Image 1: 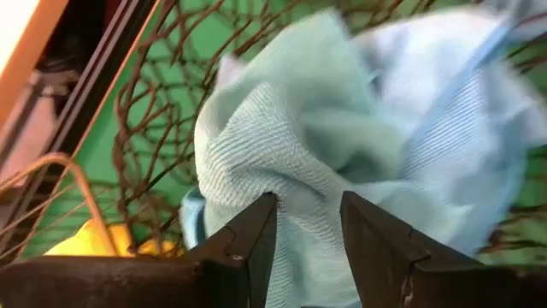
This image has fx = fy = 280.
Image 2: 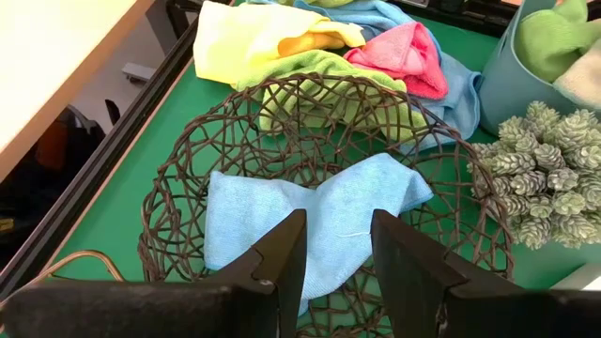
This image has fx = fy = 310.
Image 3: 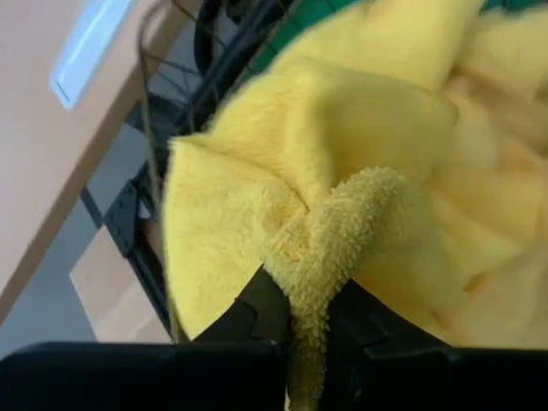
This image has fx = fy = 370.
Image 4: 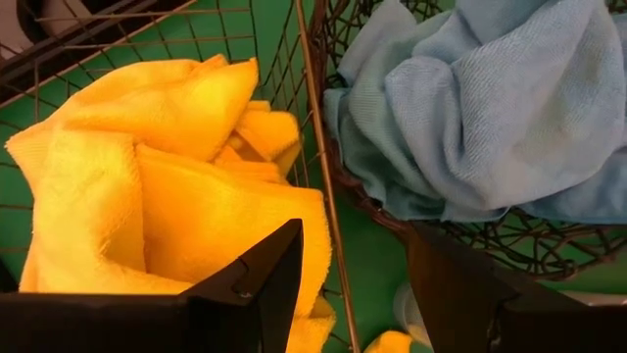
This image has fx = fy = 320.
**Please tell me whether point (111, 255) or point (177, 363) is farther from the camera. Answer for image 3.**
My answer is point (111, 255).

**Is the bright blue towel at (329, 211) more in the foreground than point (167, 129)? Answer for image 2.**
yep

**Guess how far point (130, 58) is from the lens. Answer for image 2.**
Roughly 1.375 m from the viewpoint.

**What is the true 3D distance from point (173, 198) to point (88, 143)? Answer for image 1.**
Close to 0.163 m.

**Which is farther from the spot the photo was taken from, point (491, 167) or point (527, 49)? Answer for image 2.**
Point (527, 49), by depth.

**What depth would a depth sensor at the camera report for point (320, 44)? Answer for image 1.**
Its depth is about 0.154 m.

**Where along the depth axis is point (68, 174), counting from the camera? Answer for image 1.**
0.313 m from the camera.

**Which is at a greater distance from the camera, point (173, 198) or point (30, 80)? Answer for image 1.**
It would be point (30, 80).

